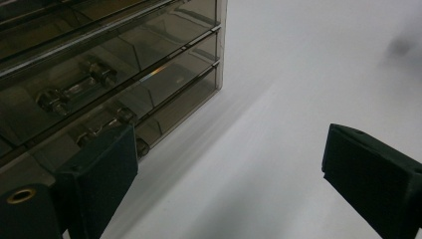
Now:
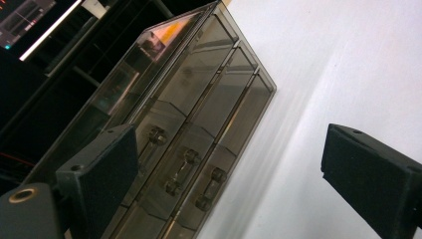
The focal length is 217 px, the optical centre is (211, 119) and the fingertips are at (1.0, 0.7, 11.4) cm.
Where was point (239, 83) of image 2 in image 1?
[193, 68]
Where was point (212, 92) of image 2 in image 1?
[166, 66]
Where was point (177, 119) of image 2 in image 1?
[129, 68]
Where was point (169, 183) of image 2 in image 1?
[87, 136]
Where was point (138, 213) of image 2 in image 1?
[29, 161]
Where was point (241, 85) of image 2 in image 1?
[194, 71]
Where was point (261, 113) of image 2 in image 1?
[199, 104]
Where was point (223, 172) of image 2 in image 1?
[146, 145]
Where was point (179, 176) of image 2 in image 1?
[100, 133]
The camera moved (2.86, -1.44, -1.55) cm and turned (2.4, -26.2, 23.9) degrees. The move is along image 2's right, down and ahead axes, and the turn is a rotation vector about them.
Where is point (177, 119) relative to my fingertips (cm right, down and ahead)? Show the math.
Match in image 1: (129, 68)
Lens distortion: small
With the camera's turn undone = (129, 68) rotated by (-2.4, 26.2, -23.9) degrees = (219, 96)
Shift in x = 219 - 177 = 42 px
Pixels from centre = 219 - 211 = 8 px
Depth = (focal length · move right - pixels from centre · move ahead) / shift = (217 · 2.86 - 8 · (-1.55)) / 42 = (620.62 - (-12.4)) / 42 = 633.02 / 42 = 15.1 cm
Right of the camera = (x - centre x) · depth / focal length = (177 - 211) · 15.1 / 217 = -2.4 cm
Down from the camera = (y - centre y) · depth / focal length = (119 - 119) · 15.1 / 217 = 0.0 cm
Offset = (right, down, depth) - fingertips = (-2.4, 0.0, 15.1) - (1.0, 0.7, 11.4) = (-3.4, -0.7, 3.7) cm
Between the fingers? no
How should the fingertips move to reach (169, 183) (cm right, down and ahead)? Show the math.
Match in image 1: (87, 136)
Lens distortion: small
With the camera's turn undone = (87, 136) rotated by (-2.4, 26.2, -23.9) degrees = (211, 167)
Shift in x = 211 - 169 = 42 px
Pixels from centre = 211 - 211 = 0 px
Depth = (focal length · move right - pixels from centre · move ahead) / shift = (217 · 2.86 - 0 · (-1.55)) / 42 = (620.62 - 0) / 42 = 620.62 / 42 = 14.8 cm
Right of the camera = (x - centre x) · depth / focal length = (169 - 211) · 14.8 / 217 = -2.9 cm
Down from the camera = (y - centre y) · depth / focal length = (183 - 119) · 14.8 / 217 = 4.4 cm
Offset = (right, down, depth) - fingertips = (-2.9, 4.4, 14.8) - (1.0, 0.7, 11.4) = (-3.9, 3.7, 3.4) cm
Between the fingers? no
